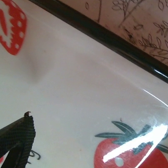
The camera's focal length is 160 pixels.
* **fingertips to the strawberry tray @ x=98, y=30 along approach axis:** 2.8 centimetres
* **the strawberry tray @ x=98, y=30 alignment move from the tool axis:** 0.7 centimetres left; 4.8 centimetres up
